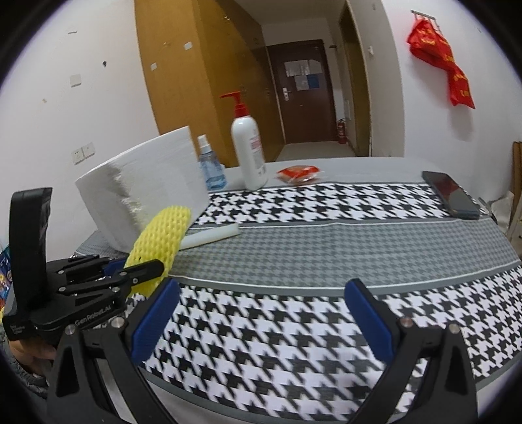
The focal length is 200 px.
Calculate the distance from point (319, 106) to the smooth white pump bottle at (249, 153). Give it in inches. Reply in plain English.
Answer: Straight line: 139.9 in.
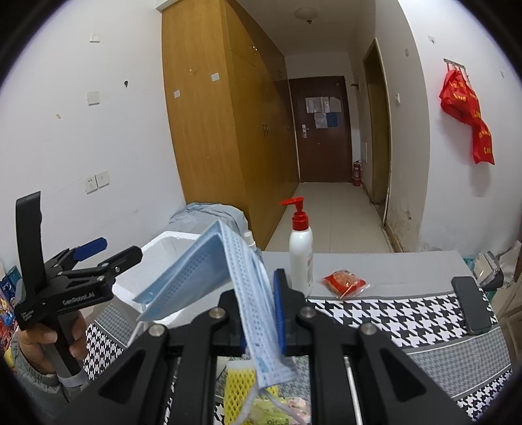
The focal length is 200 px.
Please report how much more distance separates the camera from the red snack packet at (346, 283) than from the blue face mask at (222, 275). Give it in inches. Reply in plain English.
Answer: The red snack packet at (346, 283) is farther by 8.9 in.
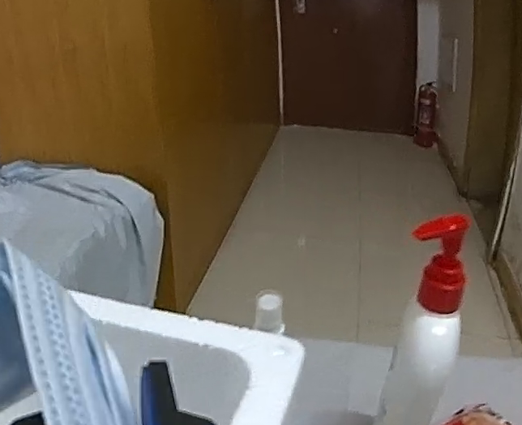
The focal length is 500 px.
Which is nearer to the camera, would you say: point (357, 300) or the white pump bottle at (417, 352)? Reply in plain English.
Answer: The white pump bottle at (417, 352).
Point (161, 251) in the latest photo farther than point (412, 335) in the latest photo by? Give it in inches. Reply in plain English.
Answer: I'd say 48.2 in.
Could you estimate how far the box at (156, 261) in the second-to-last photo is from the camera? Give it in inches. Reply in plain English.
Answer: Looks like 12.7 in.
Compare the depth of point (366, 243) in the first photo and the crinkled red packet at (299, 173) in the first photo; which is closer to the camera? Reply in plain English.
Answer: Point (366, 243) in the first photo is closer to the camera.
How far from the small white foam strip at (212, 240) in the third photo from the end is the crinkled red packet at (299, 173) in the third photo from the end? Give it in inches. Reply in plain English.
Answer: About 8.0 in.
